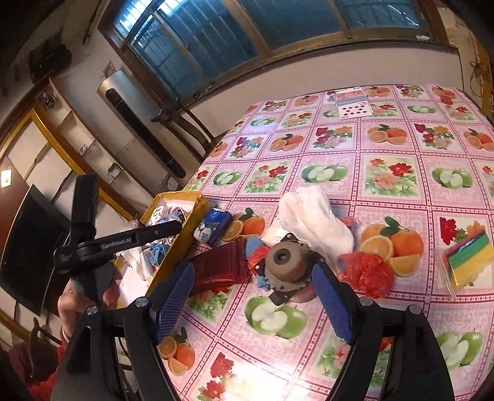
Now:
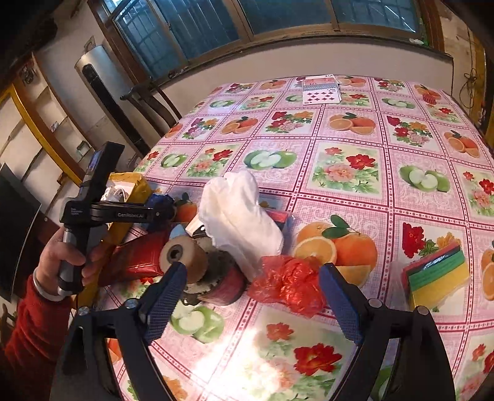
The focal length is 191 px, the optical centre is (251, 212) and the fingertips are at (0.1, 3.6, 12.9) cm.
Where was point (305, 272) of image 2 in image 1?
[376, 262]
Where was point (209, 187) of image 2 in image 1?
[284, 201]
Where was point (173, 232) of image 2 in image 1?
[249, 243]
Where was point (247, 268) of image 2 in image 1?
[331, 265]
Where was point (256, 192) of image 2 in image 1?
[328, 203]
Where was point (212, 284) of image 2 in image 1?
[307, 281]
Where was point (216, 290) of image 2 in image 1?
[309, 286]
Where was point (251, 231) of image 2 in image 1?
[328, 235]
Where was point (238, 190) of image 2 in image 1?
[314, 202]
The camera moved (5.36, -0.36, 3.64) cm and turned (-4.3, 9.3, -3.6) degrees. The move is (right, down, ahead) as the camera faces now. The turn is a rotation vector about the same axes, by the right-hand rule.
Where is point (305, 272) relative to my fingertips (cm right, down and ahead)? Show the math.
In image 1: (376, 262)
Lens distortion: too large to triangulate
Depth by eye ≈ 14.9 cm
Right of the camera ≈ 4.4 cm
Down from the camera ≈ 5.0 cm
From the fingertips = (right, down, depth) − fingertips = (4.4, 5.0, 14.9) − (0.1, 3.6, 12.9) = (4.3, 1.4, 2.0) cm
Between the fingers? no
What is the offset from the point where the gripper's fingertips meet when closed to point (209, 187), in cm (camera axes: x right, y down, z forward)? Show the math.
In image 1: (284, 201)
Lens distortion: small
Corrected for the turn = (284, 201) rotated by (4.3, -9.3, 3.6) degrees = (254, 188)
Shift in x = 254 − 209 = 45 px
Pixels from centre = 254 − 251 = 3 px
Depth = (focal length × move right − pixels from centre × move ahead) / shift = (191 × 5.36 − 3 × 3.64) / 45 = (1023.76 − 10.92) / 45 = 1012.84 / 45 = 22.5 cm
Right of the camera ≈ -5.2 cm
Down from the camera ≈ -3.1 cm
From the fingertips = (right, down, depth) − fingertips = (-5.2, -3.1, 22.5) − (0.1, 3.6, 12.9) = (-5.3, -6.7, 9.6) cm
Between the fingers? no
